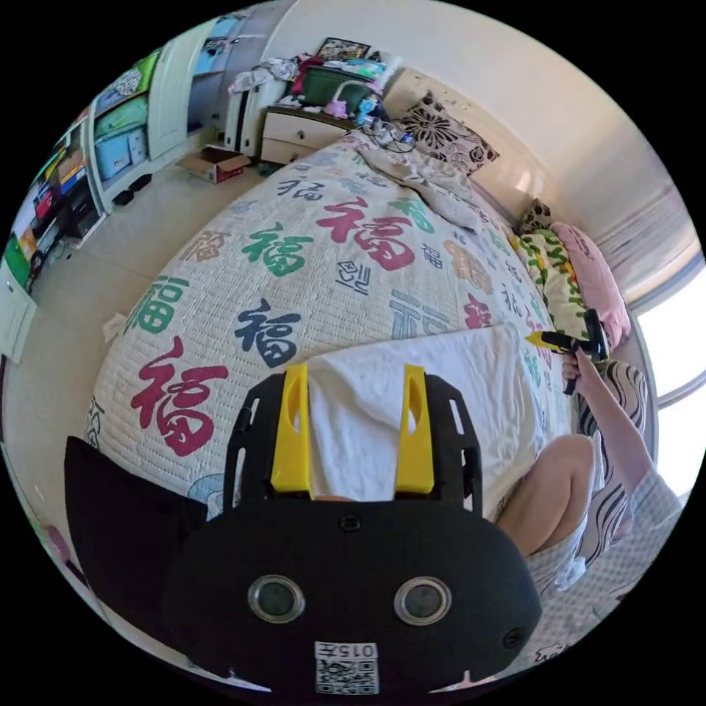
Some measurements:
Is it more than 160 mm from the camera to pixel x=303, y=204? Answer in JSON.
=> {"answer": true}
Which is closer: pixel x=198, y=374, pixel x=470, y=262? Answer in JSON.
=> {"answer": "pixel x=198, y=374"}
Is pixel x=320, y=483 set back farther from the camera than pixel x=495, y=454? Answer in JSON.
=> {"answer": false}
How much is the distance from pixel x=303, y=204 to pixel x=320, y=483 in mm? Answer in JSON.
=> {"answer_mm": 525}
